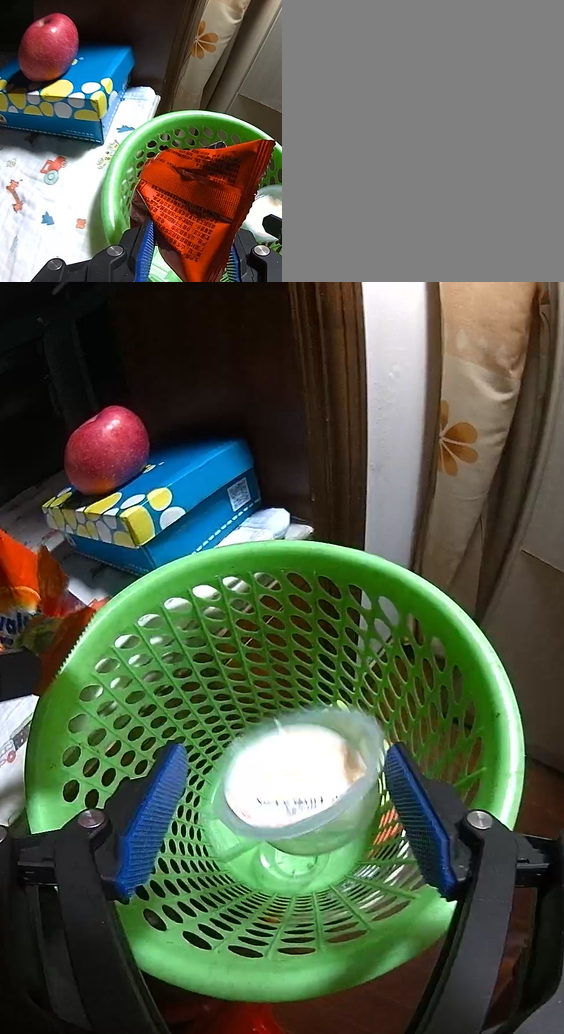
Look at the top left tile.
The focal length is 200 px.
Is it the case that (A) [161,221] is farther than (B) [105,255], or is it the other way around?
(A) [161,221]

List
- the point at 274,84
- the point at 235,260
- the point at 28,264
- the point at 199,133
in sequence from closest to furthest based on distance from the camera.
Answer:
the point at 235,260
the point at 28,264
the point at 199,133
the point at 274,84

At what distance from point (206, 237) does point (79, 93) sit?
203 millimetres

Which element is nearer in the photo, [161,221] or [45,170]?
[161,221]

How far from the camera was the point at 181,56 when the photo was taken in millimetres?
353

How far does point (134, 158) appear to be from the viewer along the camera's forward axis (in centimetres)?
23.9

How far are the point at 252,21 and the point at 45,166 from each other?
2.239 ft

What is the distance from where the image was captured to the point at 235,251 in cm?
7.2

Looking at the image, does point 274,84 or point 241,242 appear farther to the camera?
point 274,84

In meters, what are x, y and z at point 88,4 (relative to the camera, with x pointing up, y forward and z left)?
(0.231, 0.287, 0.102)

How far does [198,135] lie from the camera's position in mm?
293

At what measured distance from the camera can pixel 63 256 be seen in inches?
7.38

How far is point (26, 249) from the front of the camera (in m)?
0.188

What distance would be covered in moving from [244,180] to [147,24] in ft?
0.985

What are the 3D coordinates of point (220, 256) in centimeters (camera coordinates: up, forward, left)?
(-5.0, 7.3, -3.3)

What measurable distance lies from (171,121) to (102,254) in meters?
0.208

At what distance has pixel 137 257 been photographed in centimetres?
7.3

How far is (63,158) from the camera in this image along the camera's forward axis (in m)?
0.272

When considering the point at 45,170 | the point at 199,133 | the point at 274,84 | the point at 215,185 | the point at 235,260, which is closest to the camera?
the point at 235,260

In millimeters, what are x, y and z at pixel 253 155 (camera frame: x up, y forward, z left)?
(-6, 80, -49)

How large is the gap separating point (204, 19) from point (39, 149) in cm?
54.9

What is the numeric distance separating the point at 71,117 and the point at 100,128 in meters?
0.042

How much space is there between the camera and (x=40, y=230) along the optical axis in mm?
204
